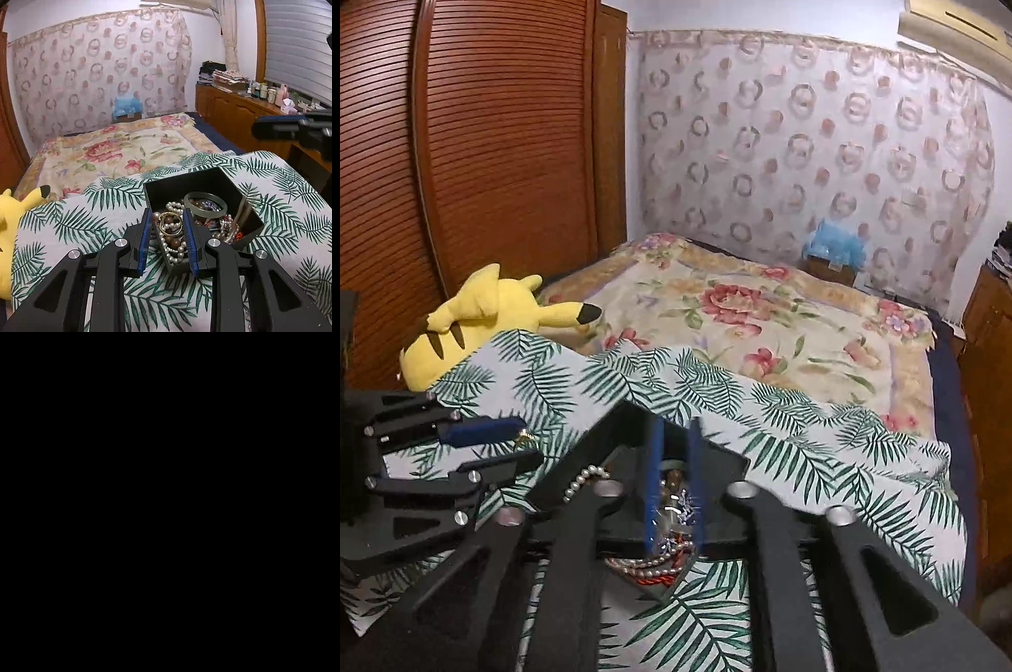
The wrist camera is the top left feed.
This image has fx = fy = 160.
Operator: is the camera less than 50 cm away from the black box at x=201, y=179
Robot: yes
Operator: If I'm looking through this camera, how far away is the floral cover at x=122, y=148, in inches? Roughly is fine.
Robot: 39 in or so.
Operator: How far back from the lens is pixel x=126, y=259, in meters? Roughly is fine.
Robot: I'd say 0.07 m.
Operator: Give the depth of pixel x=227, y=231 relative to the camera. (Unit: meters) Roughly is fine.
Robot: About 0.20 m from the camera.
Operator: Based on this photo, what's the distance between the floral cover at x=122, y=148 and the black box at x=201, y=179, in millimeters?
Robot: Roughly 835 mm in a straight line.
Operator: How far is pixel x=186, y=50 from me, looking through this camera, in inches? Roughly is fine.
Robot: About 65 in from the camera.
